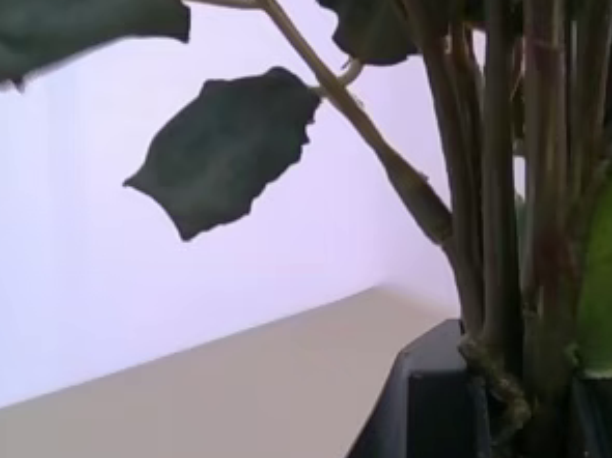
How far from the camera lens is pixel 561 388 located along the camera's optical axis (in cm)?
7.9

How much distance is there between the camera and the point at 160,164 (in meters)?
0.106

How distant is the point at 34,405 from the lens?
0.709 meters

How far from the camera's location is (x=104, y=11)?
11.1 centimetres

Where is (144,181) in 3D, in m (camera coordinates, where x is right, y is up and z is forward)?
(-0.019, 0.006, 0.105)

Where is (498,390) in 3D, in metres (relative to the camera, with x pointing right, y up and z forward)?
(0.019, -0.016, 0.081)

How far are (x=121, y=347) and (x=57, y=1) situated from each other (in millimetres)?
678

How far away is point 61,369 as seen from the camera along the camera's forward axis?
72.3 centimetres

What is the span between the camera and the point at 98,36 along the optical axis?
11.3 centimetres

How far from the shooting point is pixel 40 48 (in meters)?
0.109

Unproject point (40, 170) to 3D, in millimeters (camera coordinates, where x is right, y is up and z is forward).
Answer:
(-201, 43, 666)

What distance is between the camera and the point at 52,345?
28.00 inches

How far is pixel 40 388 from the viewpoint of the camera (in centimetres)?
71.2
